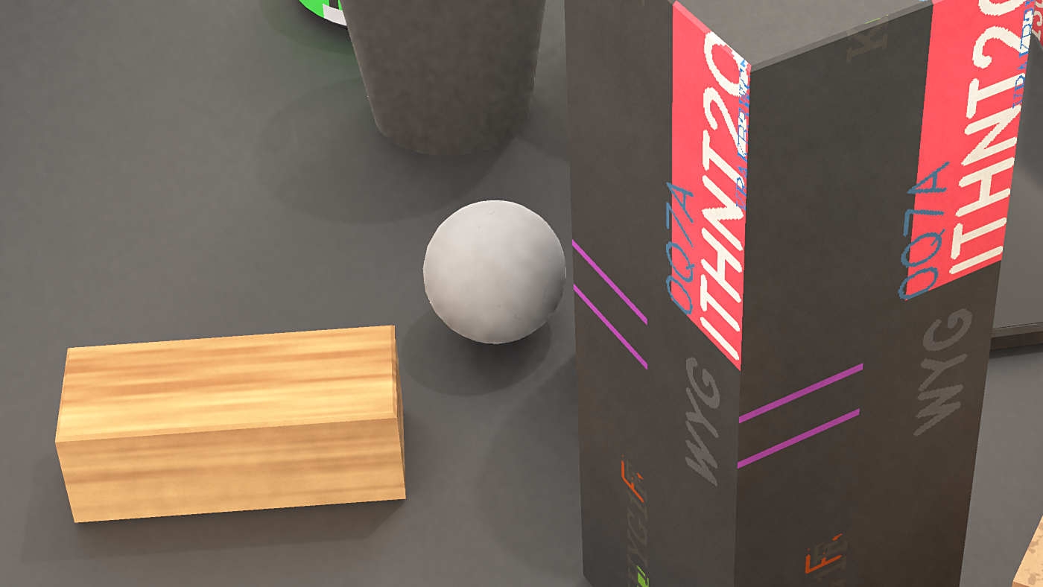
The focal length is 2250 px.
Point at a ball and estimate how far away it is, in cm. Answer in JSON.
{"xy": [495, 272], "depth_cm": 65.3}
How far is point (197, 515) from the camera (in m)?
0.63
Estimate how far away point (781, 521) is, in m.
0.52
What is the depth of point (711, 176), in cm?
45.6
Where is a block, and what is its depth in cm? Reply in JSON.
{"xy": [232, 424], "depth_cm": 61.2}
